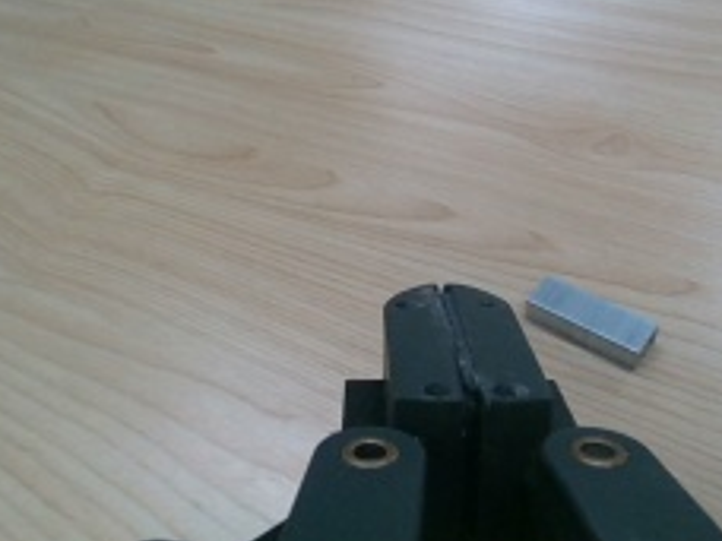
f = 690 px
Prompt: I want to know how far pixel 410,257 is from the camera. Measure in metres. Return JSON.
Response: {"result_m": 0.233}

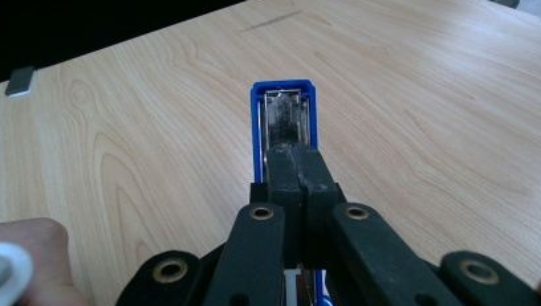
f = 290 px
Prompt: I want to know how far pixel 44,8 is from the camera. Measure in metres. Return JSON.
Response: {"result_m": 0.390}

